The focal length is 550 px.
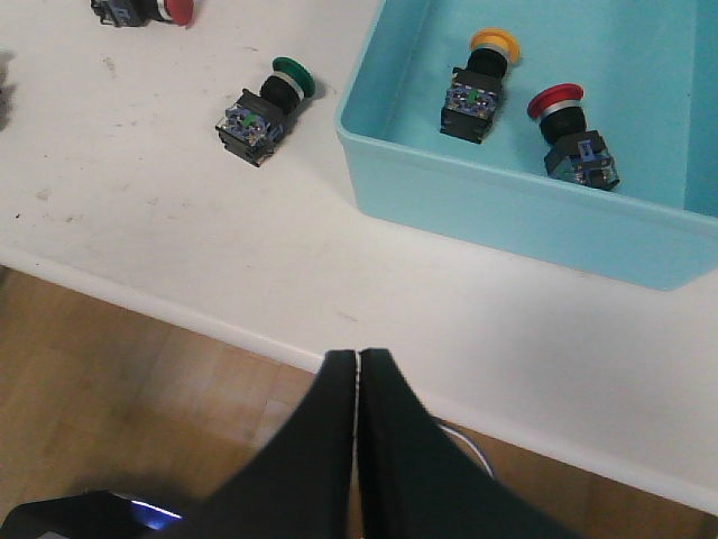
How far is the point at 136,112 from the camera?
0.433 m

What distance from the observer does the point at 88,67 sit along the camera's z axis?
45.1 cm

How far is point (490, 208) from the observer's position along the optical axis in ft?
1.064

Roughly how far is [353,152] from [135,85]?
23.3 cm

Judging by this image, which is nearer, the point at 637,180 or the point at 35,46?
the point at 637,180

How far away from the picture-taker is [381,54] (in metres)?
0.355

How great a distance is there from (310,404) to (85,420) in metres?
1.153

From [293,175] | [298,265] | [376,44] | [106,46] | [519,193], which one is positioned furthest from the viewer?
[106,46]

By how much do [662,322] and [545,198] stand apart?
0.446 feet

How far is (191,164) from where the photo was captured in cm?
41.2

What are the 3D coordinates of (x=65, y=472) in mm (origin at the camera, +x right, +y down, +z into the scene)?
(-540, 401, 1039)

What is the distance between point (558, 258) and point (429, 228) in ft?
0.282

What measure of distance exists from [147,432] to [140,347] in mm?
172

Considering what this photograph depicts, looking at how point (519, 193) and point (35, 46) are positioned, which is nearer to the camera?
point (519, 193)

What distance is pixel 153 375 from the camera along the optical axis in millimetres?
1108

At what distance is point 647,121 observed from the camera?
409 millimetres

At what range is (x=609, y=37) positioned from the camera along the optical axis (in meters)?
0.443

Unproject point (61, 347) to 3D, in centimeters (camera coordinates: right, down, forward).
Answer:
(-60.3, 18.6, 114.3)

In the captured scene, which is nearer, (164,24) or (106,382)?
(164,24)

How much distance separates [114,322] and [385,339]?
0.961 m

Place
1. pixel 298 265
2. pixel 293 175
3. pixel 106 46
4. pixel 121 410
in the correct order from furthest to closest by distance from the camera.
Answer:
pixel 121 410, pixel 106 46, pixel 293 175, pixel 298 265

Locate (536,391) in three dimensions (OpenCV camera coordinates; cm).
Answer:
(11.1, 8.3, 34.0)

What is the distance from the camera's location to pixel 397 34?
1.256 ft
